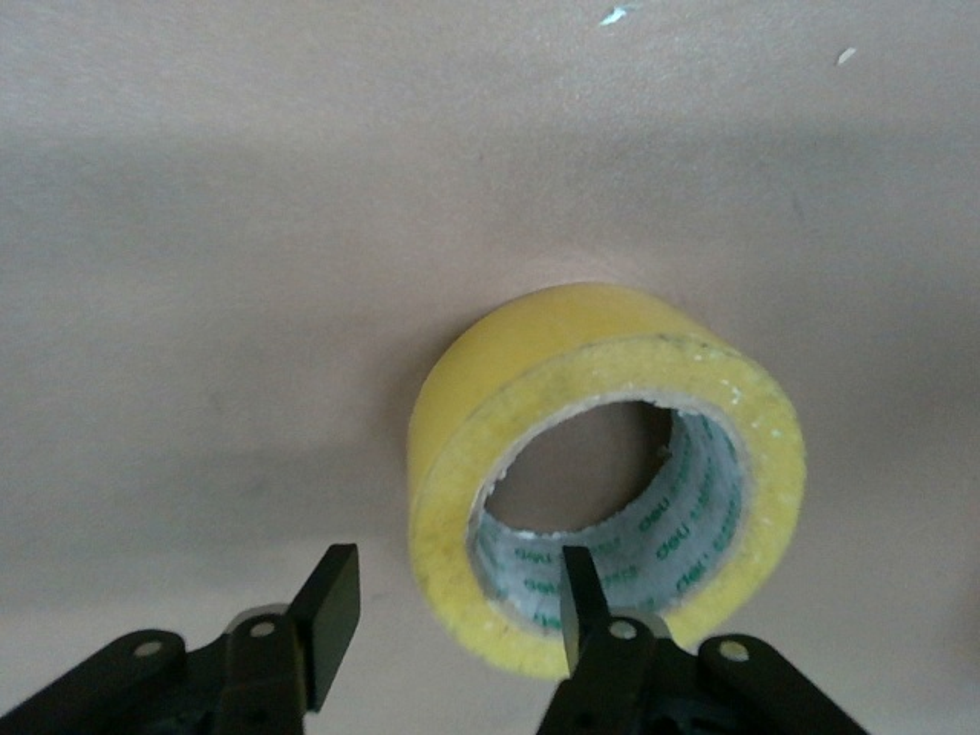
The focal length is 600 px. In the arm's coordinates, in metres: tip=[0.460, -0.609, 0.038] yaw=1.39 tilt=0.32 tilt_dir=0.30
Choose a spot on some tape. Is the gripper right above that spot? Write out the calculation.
Tape: at (605, 475)
Spot straight below the gripper: (457, 598)
Error right in the image ≈ 0.058 m
Error up in the image ≈ 0.007 m
Image right, in the arm's axes = (cos(yaw), sin(yaw)) = (cos(1.39), sin(1.39)) = (0.180, 0.984)
Image up, in the arm's axes = (-sin(yaw), cos(yaw)) = (-0.984, 0.180)
Move = error right * image right + error up * image up = 0.058 * (0.180, 0.984) + 0.007 * (-0.984, 0.180) = (0.004, 0.058) m
New position = tip + move = (0.460, -0.609) + (0.004, 0.058) = (0.464, -0.551) m
Length of the move = sqrt(0.004^2 + 0.058^2) = 0.058 m
Lined up (within 0.02 m)? 0.058 >= 0.02, so no
